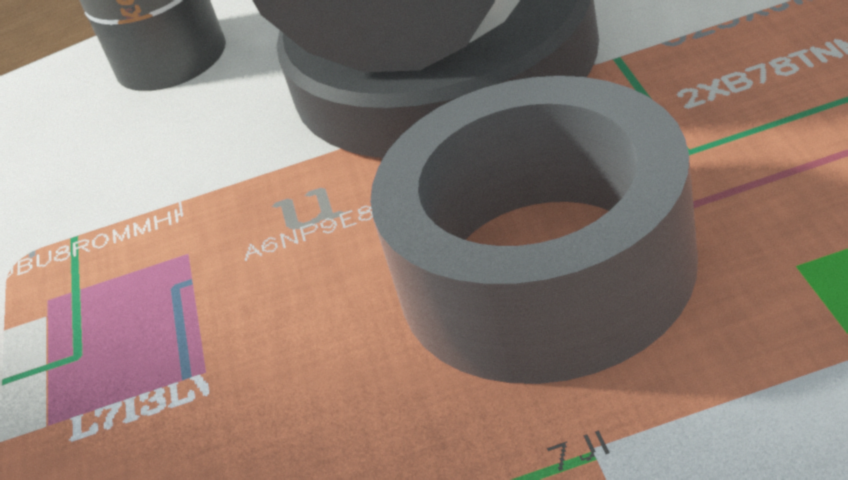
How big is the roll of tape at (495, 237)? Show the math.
True size ~ 10.4 cm
Edges: (385, 255), (693, 206)
Size in pixels = sqrt((693 - 385)**2 + (255 - 206)**2) = 312 px
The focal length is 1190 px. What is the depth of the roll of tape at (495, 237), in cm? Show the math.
Depth = focal length * true size / size in pixels = 1190 * 10.4 / 312 = 39.7 cm
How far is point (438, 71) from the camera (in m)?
0.492
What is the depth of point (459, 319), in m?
0.393
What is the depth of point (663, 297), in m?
0.397
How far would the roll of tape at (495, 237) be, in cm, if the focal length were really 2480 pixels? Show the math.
Depth = focal length * true size / size in pixels = 2480 * 10.4 / 312 = 82.7 cm
